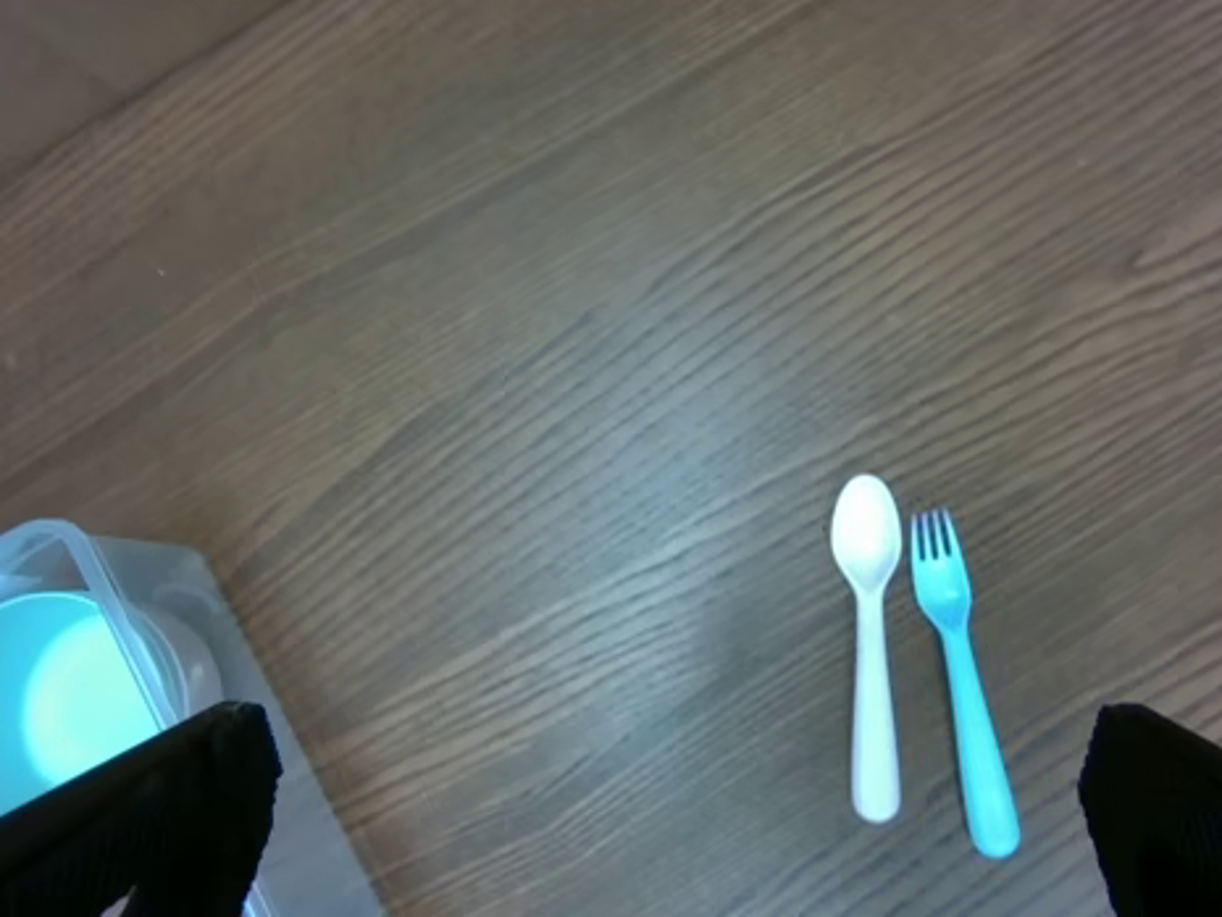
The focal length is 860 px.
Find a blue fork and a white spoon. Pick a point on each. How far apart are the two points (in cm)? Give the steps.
Blue fork: at (939, 560), depth ≈ 40.2 cm
White spoon: at (868, 521), depth ≈ 40.4 cm
Offset in the image plane ≈ 3.8 cm
Depth offset = 40.4 - 40.2 = 0.2 cm
Total distance = sqrt(offset in the image plane^2 + depth offset^2) = sqrt(3.8^2 + 0.2^2) = 3.8 cm
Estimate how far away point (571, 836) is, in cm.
41.3
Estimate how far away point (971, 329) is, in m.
0.423
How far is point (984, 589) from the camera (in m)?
0.407
